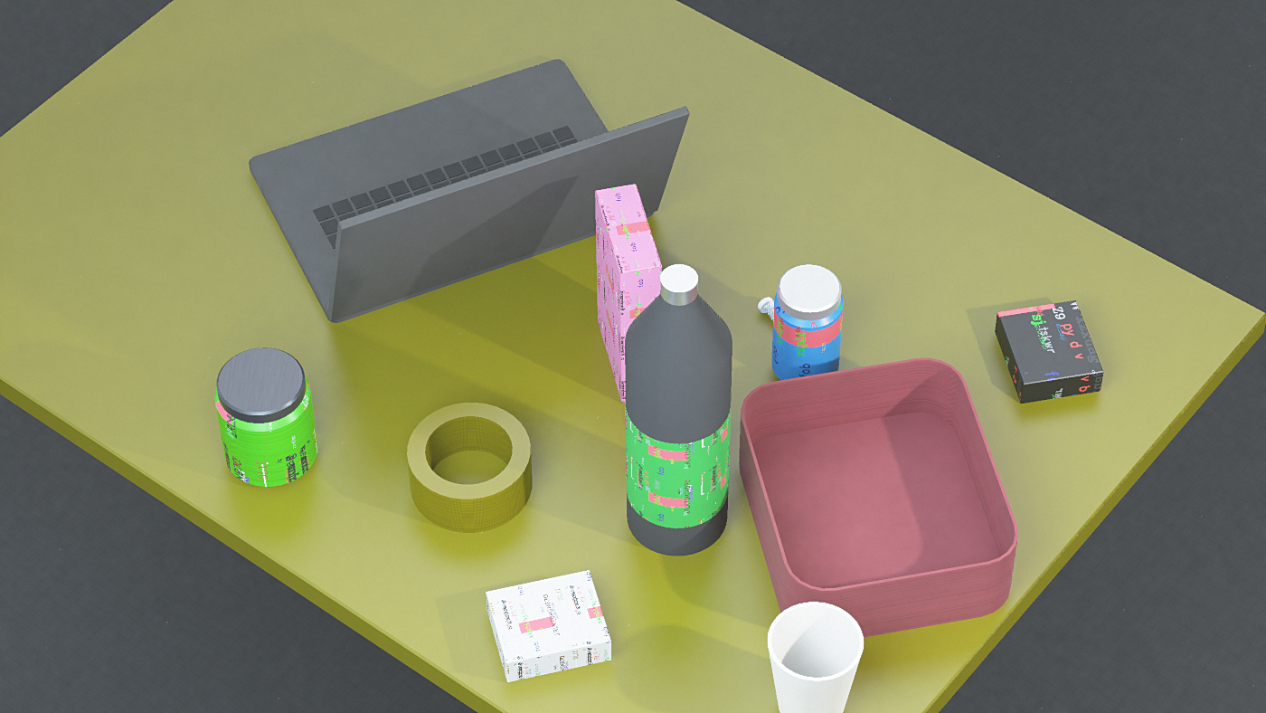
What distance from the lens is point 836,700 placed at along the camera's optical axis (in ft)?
8.395

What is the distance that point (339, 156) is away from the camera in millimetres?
3008

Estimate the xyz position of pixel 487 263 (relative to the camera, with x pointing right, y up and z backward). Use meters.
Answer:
(-0.134, 0.086, -2.908)

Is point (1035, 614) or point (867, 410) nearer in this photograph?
point (867, 410)

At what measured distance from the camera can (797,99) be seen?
3071 millimetres

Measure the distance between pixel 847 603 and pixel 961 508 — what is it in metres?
0.183

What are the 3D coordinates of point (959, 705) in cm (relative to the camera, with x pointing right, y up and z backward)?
(34.7, -37.0, -333.4)

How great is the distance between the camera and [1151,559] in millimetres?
3456

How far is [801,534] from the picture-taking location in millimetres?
2724

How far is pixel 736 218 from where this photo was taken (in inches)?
116.89

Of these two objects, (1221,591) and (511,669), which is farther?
(1221,591)

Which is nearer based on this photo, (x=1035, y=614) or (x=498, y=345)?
(x=498, y=345)

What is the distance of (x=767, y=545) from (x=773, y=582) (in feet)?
0.105

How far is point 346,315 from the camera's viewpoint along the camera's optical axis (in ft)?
9.445

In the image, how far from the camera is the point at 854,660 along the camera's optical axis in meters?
2.561

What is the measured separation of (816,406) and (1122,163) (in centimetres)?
118.9

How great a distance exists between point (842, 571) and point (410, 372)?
1.455 feet
